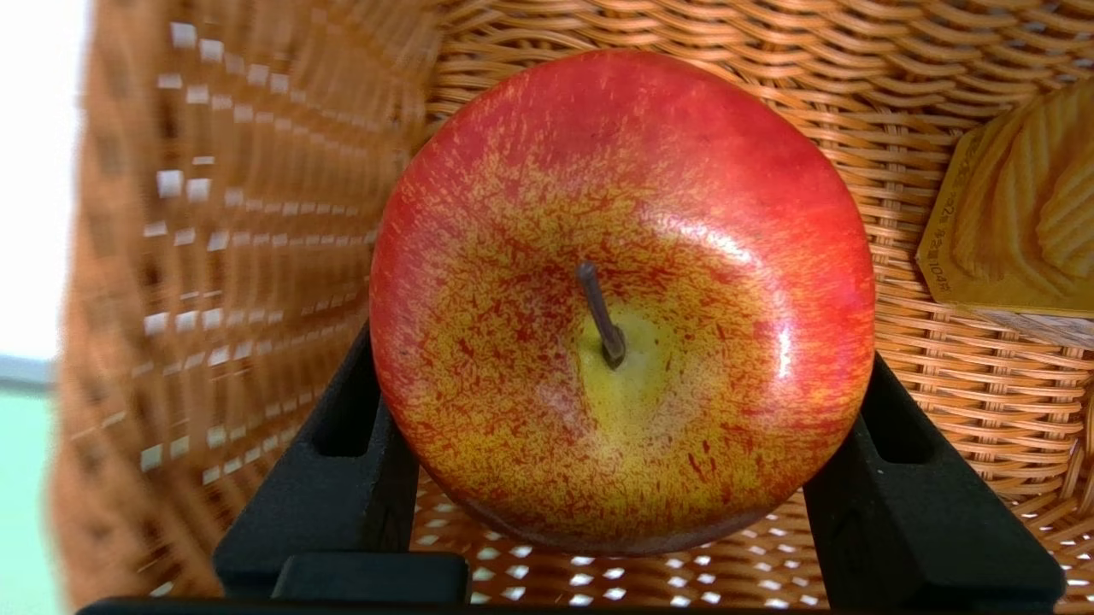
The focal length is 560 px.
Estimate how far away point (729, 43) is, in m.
0.155
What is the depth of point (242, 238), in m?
0.115
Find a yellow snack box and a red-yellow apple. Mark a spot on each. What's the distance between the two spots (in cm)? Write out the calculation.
Yellow snack box: at (1016, 213), depth: about 13.4 cm
Red-yellow apple: at (624, 299), depth: about 6.9 cm
Offset in the image plane: about 10.7 cm
Depth offset = 13.4 - 6.9 = 6.5 cm
Total distance = sqrt(offset in the image plane^2 + depth offset^2) = sqrt(10.7^2 + 6.5^2) = 12.5 cm
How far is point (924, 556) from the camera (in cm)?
6.4
